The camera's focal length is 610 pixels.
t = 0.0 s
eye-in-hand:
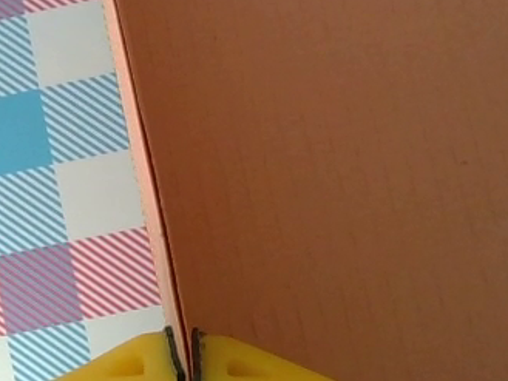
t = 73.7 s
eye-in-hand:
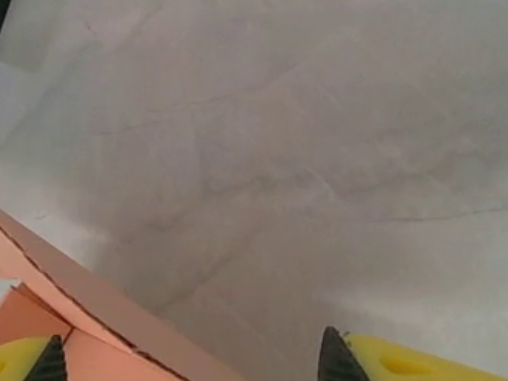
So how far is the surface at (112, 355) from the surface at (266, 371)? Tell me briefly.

Straight line: 3.2 in.

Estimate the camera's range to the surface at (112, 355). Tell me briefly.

Close to 10.3 in.

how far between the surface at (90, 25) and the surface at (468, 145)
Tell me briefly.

They're about 9.5 in apart.

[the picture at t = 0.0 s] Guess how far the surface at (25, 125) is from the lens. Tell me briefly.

It's roughly 25.6 in from the lens.

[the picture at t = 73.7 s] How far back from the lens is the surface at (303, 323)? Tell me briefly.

It's roughly 8.2 in from the lens.

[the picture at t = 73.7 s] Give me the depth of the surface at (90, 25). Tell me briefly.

About 13.6 in.

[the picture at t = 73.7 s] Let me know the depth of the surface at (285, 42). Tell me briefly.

Somewhere near 9.4 in.

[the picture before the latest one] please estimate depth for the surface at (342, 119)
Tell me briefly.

Somewhere near 5.0 in.

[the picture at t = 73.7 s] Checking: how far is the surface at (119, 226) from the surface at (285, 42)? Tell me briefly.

roughly 4.6 in

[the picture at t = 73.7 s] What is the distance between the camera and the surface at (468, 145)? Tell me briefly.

Its depth is about 7.2 in.

